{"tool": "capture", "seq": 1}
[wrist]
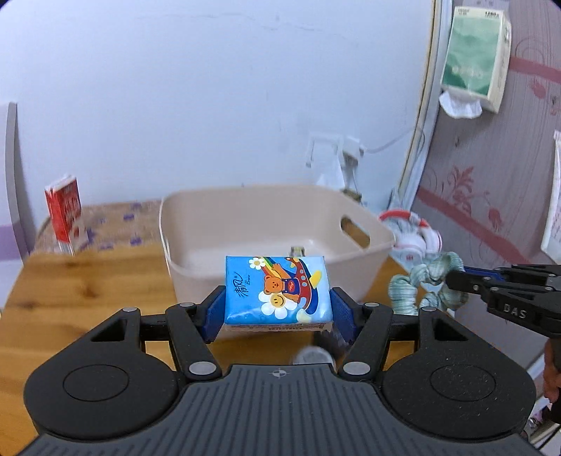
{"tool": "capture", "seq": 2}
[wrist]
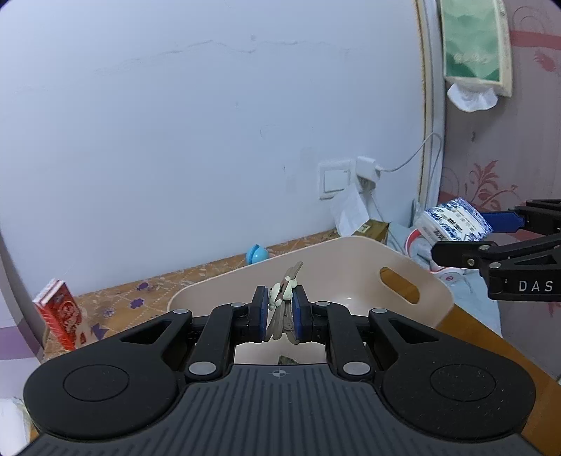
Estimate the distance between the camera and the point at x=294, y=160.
~559 mm
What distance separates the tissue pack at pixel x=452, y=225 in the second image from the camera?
~164 mm
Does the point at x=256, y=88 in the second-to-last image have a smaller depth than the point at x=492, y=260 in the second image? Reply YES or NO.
NO
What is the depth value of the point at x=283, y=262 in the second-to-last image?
~146 mm
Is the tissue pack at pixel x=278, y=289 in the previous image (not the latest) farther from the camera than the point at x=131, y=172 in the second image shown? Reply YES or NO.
NO
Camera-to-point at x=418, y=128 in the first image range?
~744 mm
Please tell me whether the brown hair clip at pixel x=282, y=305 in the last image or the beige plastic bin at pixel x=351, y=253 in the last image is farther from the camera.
the beige plastic bin
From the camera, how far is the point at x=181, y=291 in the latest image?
~287 mm
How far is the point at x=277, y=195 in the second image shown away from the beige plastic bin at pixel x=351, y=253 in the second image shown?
~245 mm
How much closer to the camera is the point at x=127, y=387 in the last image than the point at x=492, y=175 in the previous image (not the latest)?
490 mm
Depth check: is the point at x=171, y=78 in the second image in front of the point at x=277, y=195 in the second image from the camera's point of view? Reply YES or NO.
YES
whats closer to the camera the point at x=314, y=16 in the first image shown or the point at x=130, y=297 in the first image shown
the point at x=130, y=297 in the first image shown
